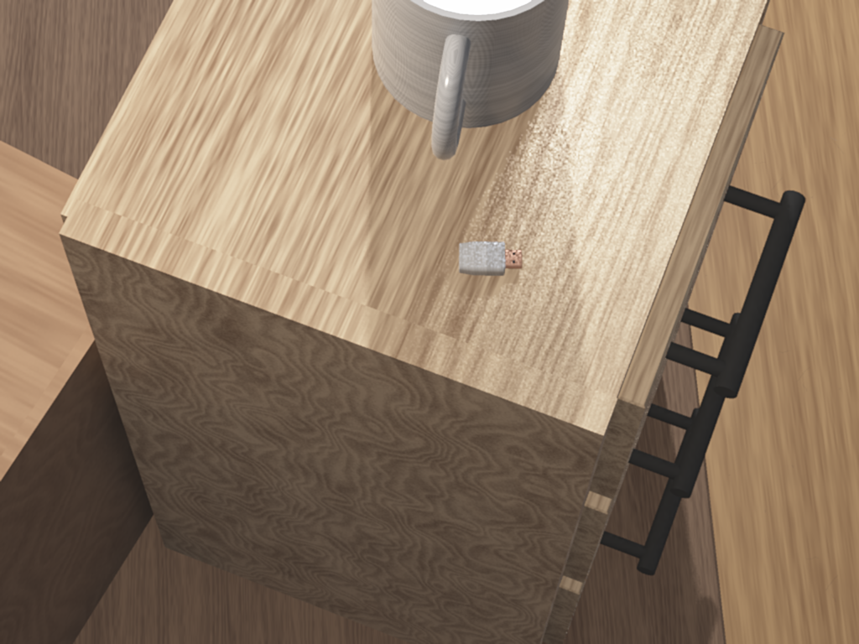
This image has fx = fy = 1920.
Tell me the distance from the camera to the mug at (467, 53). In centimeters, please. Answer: About 74 cm.
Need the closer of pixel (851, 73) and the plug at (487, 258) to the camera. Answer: The plug at (487, 258).
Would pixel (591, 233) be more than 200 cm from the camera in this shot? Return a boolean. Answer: False
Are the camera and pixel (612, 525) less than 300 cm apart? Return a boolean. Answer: True
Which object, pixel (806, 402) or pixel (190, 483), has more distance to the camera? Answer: Pixel (806, 402).
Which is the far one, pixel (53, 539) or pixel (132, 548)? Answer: Pixel (132, 548).
